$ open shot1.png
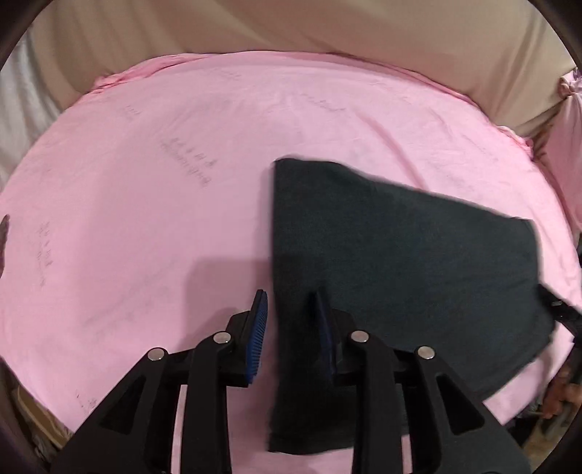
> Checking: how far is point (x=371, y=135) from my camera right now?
~261 mm
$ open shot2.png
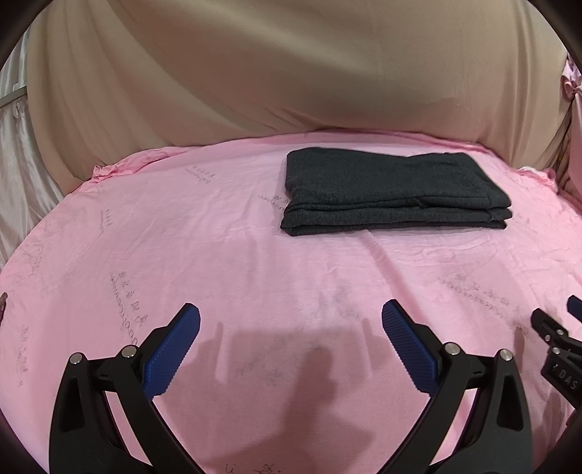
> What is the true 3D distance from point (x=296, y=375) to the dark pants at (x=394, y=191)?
~193 mm
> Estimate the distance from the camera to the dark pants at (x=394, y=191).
~210 mm
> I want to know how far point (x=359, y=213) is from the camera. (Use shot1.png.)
~176 mm
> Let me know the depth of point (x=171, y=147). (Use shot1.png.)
~228 mm
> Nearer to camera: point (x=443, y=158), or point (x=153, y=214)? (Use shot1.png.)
point (x=153, y=214)
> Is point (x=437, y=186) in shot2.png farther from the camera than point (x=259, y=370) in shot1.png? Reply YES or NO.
YES
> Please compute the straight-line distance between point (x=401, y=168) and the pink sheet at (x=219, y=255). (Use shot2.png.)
~278 mm
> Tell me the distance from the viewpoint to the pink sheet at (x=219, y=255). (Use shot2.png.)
~217 mm
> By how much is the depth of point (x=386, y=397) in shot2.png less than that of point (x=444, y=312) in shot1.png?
34 mm
